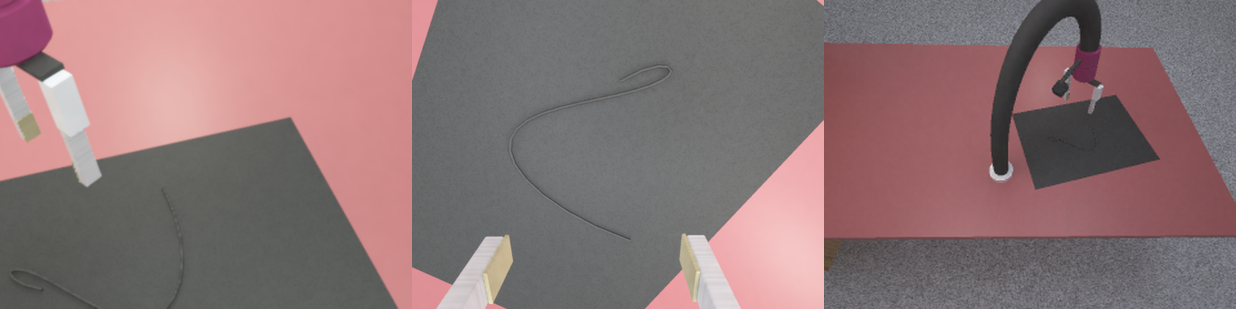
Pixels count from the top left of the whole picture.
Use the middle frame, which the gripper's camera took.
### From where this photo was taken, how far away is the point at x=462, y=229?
around 36.6 cm

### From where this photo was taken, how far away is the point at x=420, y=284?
around 40.8 cm

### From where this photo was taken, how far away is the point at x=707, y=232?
around 35.5 cm

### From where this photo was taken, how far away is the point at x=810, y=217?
around 34.2 cm

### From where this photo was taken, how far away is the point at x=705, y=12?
around 26.1 cm

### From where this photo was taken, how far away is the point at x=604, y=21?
around 26.7 cm

